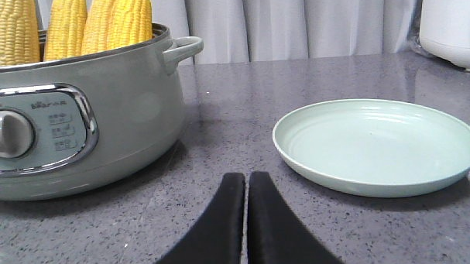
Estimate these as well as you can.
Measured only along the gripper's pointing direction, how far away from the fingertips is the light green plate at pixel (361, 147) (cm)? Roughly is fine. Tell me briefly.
26 cm along the approach axis.

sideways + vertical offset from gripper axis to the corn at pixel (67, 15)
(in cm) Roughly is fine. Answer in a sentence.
I'd say 22 cm to the left and 0 cm up.

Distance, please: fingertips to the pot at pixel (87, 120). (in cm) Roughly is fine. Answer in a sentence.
The pot at pixel (87, 120) is 25 cm away.

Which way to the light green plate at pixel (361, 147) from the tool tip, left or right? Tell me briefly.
Right, as far as I can tell.

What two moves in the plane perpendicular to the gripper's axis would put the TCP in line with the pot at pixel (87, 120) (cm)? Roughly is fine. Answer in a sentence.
Aligning the claw with the pot at pixel (87, 120) in the tool frame takes 13 cm to the left and 6 cm down.

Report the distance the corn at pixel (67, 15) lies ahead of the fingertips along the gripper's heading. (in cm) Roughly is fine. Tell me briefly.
38 cm more.

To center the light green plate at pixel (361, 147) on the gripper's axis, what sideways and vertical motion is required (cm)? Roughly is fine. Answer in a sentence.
To center the light green plate at pixel (361, 147) on the tool axis, the gripper moves 12 cm to the right and 12 cm down.

